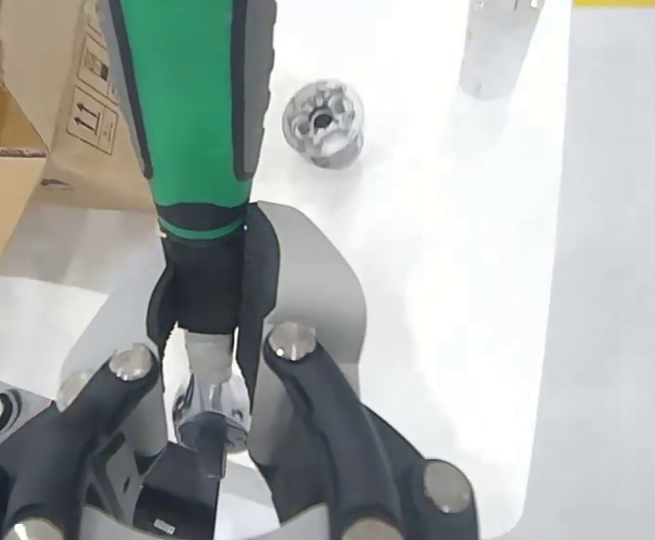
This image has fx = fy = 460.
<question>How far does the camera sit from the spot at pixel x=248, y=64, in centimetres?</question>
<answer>about 6.7 centimetres</answer>
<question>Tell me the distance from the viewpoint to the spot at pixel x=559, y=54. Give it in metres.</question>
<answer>about 0.359 metres</answer>
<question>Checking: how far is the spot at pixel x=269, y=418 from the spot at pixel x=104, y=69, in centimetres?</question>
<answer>about 30.4 centimetres</answer>
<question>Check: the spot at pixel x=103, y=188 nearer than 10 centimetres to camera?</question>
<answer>no</answer>
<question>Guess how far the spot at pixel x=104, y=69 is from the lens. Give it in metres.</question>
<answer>about 0.294 metres</answer>
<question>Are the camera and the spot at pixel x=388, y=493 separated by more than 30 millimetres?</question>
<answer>yes</answer>
